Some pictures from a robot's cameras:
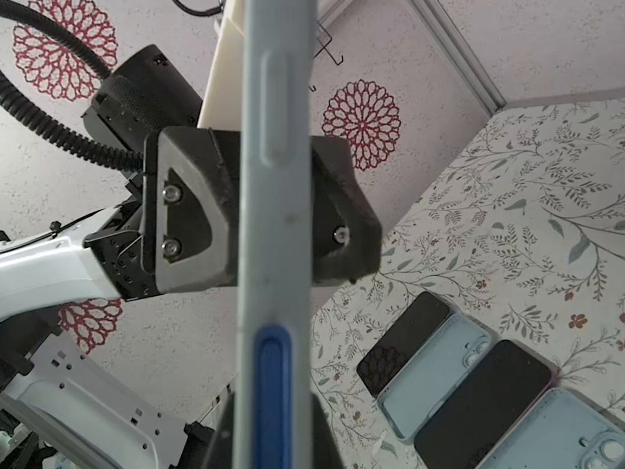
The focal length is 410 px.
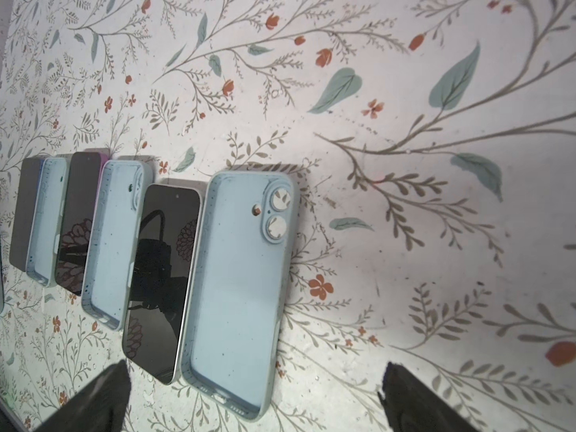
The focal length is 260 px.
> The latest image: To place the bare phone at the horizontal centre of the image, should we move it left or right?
right
